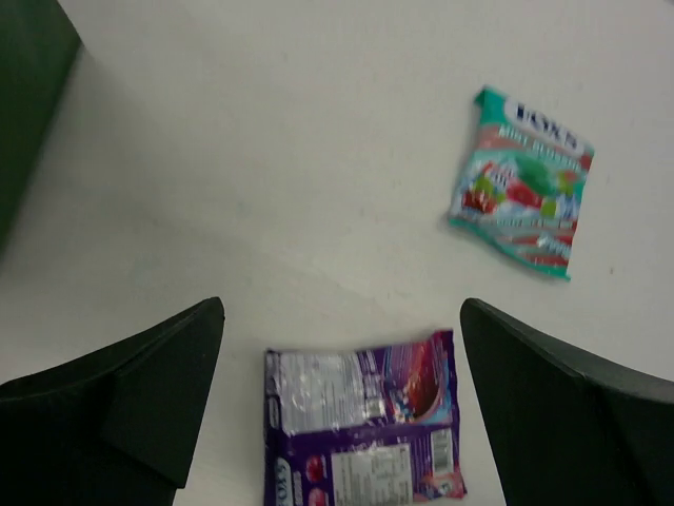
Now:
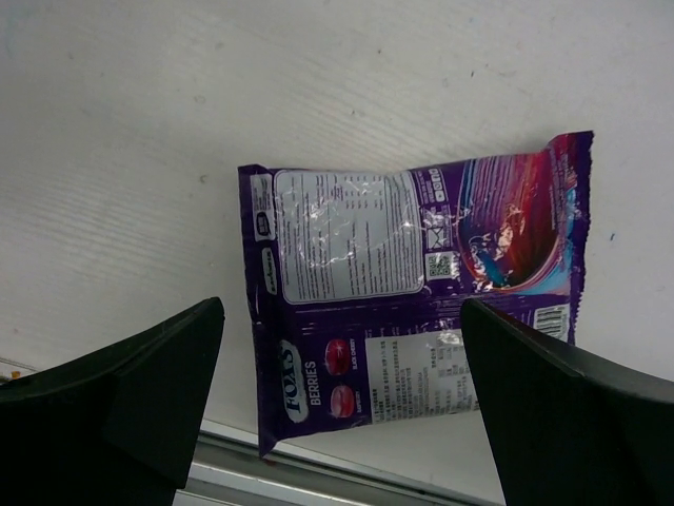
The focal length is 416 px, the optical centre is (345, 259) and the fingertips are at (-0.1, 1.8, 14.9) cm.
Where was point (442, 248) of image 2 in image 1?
[375, 397]
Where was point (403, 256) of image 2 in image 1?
[353, 402]
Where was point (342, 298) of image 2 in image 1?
[318, 429]
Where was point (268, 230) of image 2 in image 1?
[274, 387]
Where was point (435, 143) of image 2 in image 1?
[369, 334]
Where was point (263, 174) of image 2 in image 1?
[274, 355]
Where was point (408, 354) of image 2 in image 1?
[357, 465]
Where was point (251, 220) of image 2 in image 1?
[265, 382]
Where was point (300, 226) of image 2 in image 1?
[294, 385]
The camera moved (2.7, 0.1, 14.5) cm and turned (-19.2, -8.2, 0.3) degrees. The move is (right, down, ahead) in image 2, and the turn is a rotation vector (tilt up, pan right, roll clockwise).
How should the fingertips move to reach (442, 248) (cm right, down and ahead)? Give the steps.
Match in image 1: (375, 397)
Lens distortion: small
With the camera's turn undone = (375, 397) rotated by (19.2, 8.2, -0.3) degrees = (434, 254)
Disparity in x = 434 − 442 = -8 px, too small to triangulate
Depth ≈ 17.7 cm
Right of the camera = (x − centre x) × depth ÷ focal length = (442 − 345) × 17.7 ÷ 416 = 4.1 cm
Down from the camera = (y − centre y) × depth ÷ focal length = (248 − 259) × 17.7 ÷ 416 = -0.5 cm
From the fingertips = (right, down, depth) − fingertips = (4.1, -0.5, 17.7) − (-0.1, 1.8, 14.9) = (4.2, -2.3, 2.8) cm
Would the fingertips close on that exact spot? no
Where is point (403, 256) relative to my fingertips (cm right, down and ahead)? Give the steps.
Match in image 1: (353, 402)
Lens distortion: small
With the camera's turn undone = (353, 402) rotated by (19.2, 8.2, -0.3) degrees = (412, 258)
Disparity in x = 412 − 403 = 9 px, too small to triangulate
Depth ≈ 17.7 cm
Right of the camera = (x − centre x) × depth ÷ focal length = (403 − 345) × 17.7 ÷ 416 = 2.5 cm
Down from the camera = (y − centre y) × depth ÷ focal length = (256 − 259) × 17.7 ÷ 416 = -0.1 cm
From the fingertips = (right, down, depth) − fingertips = (2.5, -0.1, 17.7) − (-0.1, 1.8, 14.9) = (2.6, -1.9, 2.8) cm
Would the fingertips close on that exact spot? no
